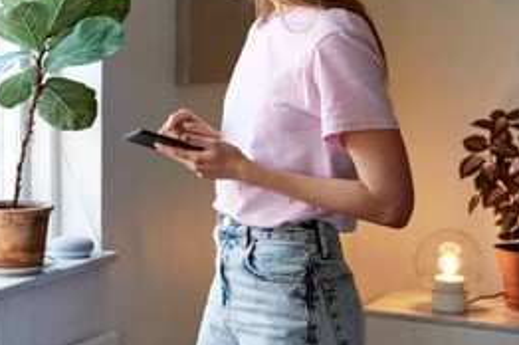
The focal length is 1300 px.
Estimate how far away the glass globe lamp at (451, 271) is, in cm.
352.9
